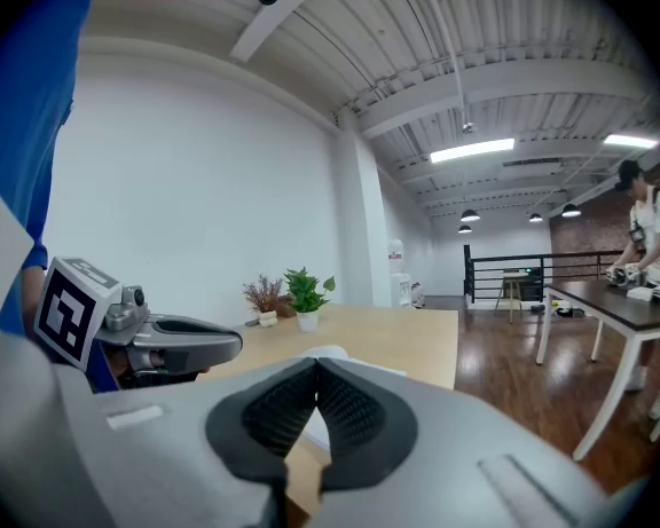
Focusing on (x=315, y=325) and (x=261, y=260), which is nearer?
(x=315, y=325)

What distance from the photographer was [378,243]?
1.868 m

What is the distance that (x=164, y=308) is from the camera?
0.604 metres

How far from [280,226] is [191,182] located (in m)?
0.631

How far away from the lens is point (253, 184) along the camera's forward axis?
1044mm

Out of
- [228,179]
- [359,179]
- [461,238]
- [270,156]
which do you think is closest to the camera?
[228,179]

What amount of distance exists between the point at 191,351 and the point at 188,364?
1.3cm

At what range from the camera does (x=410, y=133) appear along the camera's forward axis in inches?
90.00

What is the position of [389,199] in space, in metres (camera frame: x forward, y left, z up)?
(3.097, -1.113, 1.208)

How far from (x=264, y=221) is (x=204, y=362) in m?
1.096

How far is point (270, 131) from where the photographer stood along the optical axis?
115.8 cm

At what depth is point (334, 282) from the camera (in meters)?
0.764

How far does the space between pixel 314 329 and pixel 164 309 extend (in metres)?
0.742

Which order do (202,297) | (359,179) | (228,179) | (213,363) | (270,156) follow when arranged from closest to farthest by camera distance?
(213,363) < (202,297) < (228,179) < (270,156) < (359,179)

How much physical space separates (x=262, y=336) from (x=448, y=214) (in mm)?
6190

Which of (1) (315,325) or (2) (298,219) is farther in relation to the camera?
(2) (298,219)

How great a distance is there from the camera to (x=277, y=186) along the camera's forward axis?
1197mm

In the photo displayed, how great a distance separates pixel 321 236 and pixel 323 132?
1.263 meters

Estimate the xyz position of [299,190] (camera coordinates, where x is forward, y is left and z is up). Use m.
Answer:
(1.371, 0.247, 0.614)

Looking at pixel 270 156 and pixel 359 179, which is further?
pixel 359 179

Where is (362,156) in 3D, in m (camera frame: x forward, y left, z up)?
(1.807, -0.384, 1.234)

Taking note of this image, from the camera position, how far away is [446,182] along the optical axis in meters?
3.997

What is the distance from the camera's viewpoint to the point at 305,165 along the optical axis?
4.719ft
